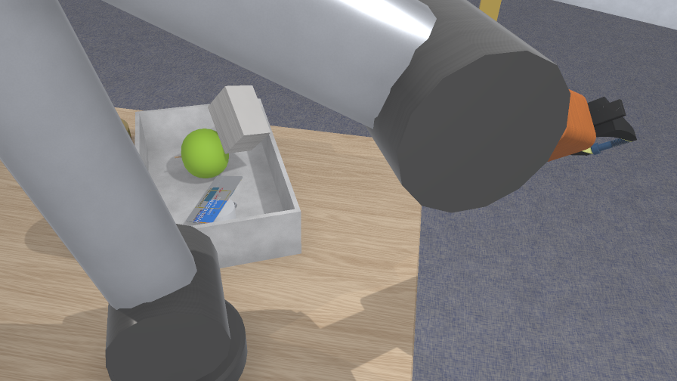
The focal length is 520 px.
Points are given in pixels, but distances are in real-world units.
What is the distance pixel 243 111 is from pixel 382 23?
1.639ft

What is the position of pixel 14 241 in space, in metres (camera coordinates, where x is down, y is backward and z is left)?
(0.069, -0.702, 0.436)

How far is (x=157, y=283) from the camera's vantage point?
44.2cm

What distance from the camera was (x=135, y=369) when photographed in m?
0.469

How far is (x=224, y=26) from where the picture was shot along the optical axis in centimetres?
27.5

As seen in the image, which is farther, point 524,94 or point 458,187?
point 458,187

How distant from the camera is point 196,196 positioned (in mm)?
786

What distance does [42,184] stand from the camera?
1.162 ft

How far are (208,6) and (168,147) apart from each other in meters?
0.652

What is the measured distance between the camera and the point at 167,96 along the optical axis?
2.471 meters

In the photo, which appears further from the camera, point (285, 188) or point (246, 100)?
point (246, 100)

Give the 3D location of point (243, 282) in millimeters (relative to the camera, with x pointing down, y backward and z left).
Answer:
(116, -661, 120)

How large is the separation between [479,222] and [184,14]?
1687mm

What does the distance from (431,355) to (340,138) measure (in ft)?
2.501

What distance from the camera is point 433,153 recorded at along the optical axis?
295 mm

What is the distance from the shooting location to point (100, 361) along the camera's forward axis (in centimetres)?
56.6

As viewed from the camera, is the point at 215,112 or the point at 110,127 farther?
the point at 215,112
